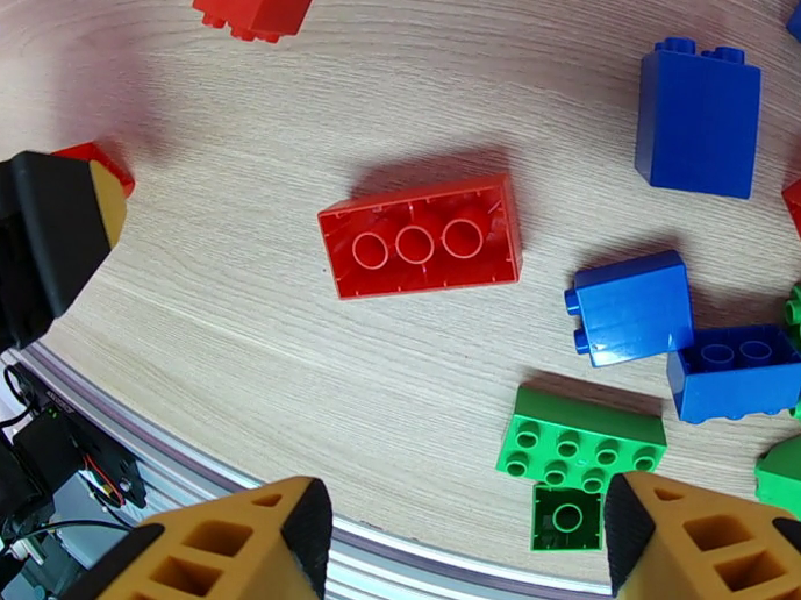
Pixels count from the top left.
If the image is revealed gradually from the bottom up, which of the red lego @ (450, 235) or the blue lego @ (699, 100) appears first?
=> the red lego
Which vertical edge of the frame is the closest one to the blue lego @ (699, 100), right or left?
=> right
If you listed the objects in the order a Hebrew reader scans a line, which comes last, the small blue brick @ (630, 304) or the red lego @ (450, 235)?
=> the red lego
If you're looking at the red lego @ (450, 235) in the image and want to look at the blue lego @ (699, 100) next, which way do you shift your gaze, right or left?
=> right
